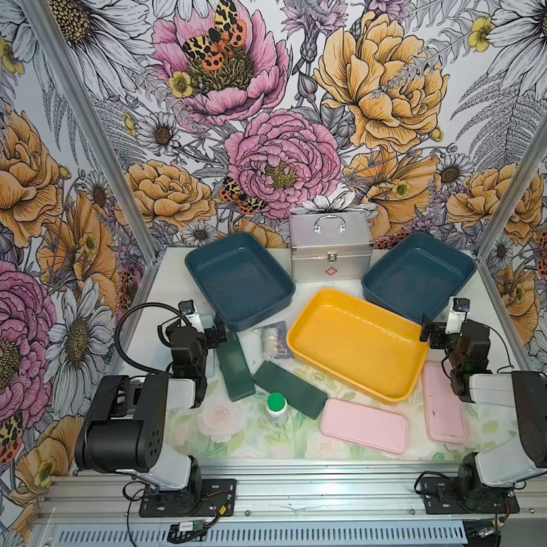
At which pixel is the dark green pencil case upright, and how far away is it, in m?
(239, 383), 0.914 m
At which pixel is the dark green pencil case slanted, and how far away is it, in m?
(306, 399), 0.882 m
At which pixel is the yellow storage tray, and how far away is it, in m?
(331, 330), 1.027 m
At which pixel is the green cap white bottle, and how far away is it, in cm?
(276, 403), 79.2 cm
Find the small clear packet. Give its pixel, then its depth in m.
(276, 344), 0.965 m
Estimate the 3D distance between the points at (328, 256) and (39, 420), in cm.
81.6
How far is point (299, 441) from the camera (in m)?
0.835
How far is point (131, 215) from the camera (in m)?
1.106
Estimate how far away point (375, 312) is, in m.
0.994
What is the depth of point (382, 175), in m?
1.046
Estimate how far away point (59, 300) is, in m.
0.803
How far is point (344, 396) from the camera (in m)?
0.908
